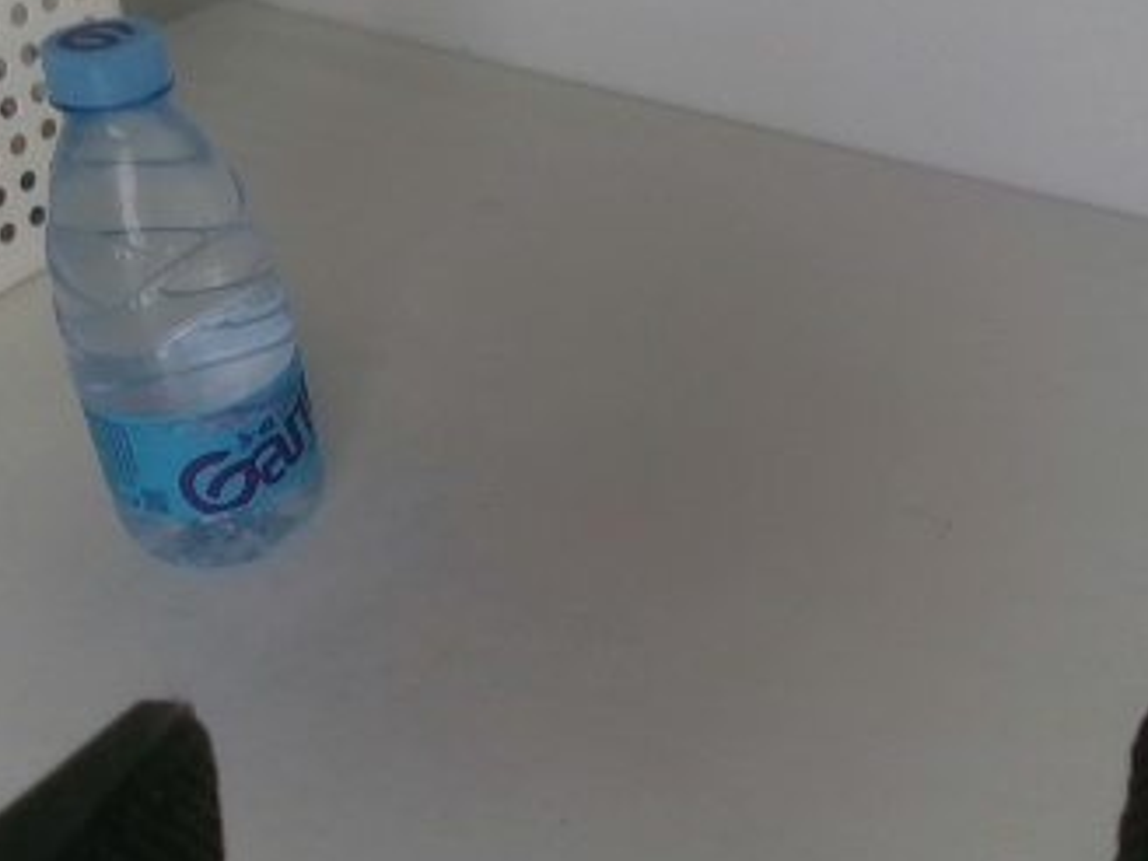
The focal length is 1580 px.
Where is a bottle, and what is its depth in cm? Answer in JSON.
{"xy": [173, 302], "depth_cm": 43.4}
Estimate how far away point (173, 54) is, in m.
0.859
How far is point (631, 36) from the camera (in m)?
0.714
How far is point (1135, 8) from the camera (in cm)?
57.6
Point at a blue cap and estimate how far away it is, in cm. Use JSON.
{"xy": [110, 71], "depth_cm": 40.0}
